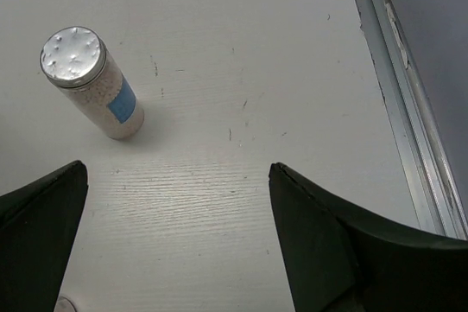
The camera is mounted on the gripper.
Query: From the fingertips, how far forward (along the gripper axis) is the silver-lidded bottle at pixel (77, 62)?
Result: 0.148 m.
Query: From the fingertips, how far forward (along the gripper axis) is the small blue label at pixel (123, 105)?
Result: 0.167 m.
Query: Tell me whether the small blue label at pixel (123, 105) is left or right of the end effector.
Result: Left.
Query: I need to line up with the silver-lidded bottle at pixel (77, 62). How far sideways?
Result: 0.094 m left.
